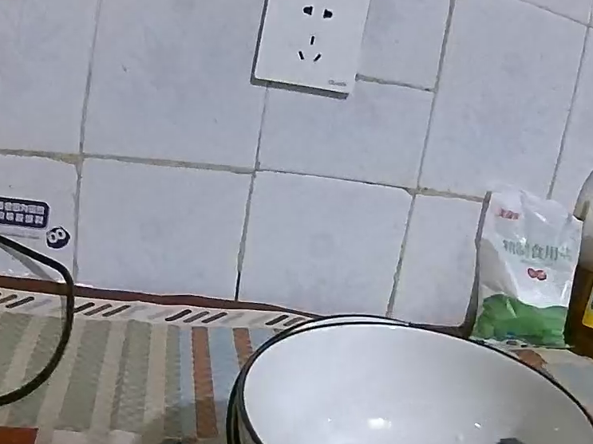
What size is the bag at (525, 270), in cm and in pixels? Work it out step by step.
Real span ≈ 14.7 cm
Edge pixels: (516, 340), (535, 197)
Span in the image = √((535 − 516)² + (340 − 197)²) = 144 px
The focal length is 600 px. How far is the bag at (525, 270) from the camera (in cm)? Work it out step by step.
Depth = focal length × real span / span in the image = 600 × 14.7 / 144 = 61.2 cm
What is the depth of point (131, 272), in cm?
51.7
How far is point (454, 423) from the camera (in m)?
0.234
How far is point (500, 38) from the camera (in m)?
0.507
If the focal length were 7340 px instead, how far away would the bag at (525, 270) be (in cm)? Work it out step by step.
Depth = focal length × real span / span in the image = 7340 × 14.7 / 144 = 749.3 cm
